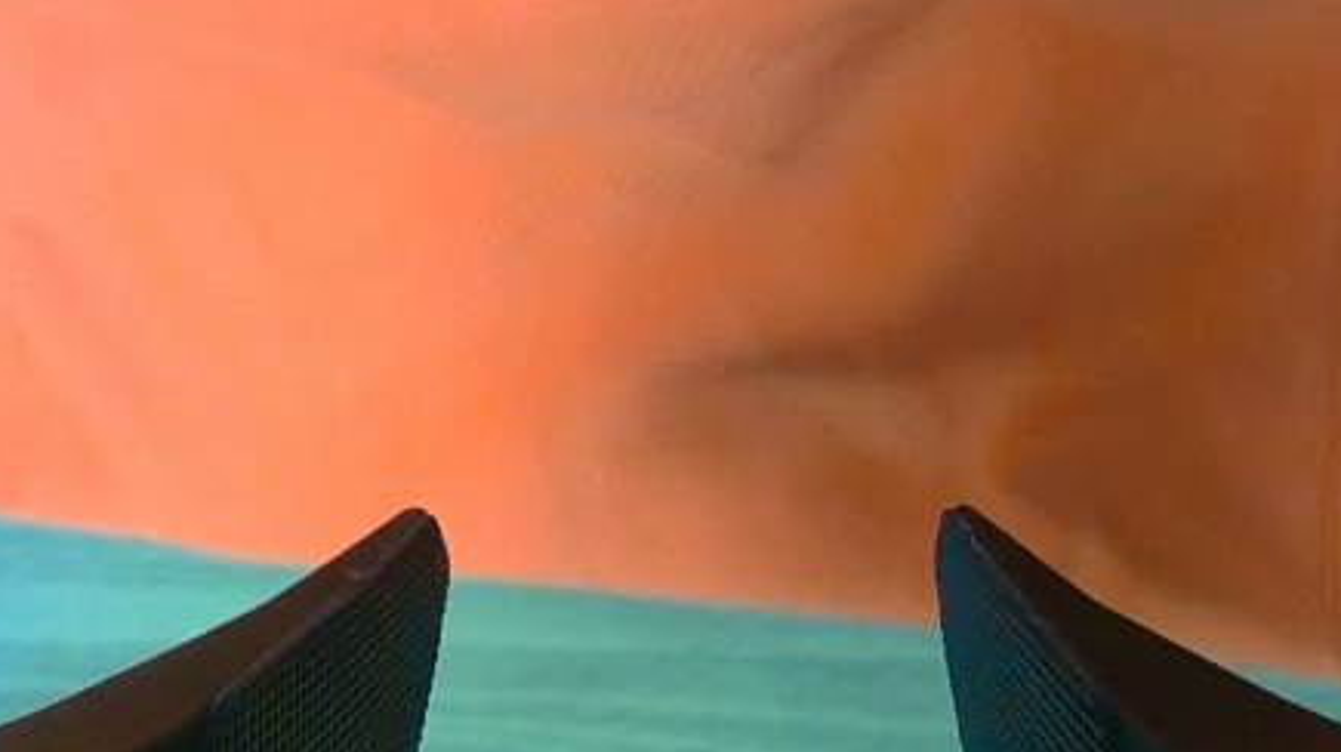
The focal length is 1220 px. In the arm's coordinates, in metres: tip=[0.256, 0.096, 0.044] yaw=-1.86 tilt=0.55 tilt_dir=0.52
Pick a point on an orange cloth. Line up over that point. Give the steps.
Orange cloth: pixel (685, 106)
Going straight down, the gripper lands at: (774, 417)
Gap right in the picture ≈ -0.011 m
Gap up in the picture ≈ 0.045 m
Picture right, in the arm's axes = (cos(yaw), sin(yaw)) = (cos(-1.86), sin(-1.86)) = (-0.285, -0.958)
Picture up, in the arm's axes = (-sin(yaw), cos(yaw)) = (0.958, -0.285)
Move = gap right · picture right + gap up · picture up = -0.011 · (-0.285, -0.958) + 0.045 · (0.958, -0.285) = (0.046, -0.002) m
Target = tip + move = (0.256, 0.096) + (0.046, -0.002) = (0.302, 0.094) m
Distance to move = √(0.046² + (-0.002)²) = 0.046 m
Lined up already (within 0.02 m)? 0.046 ≥ 0.02, so no
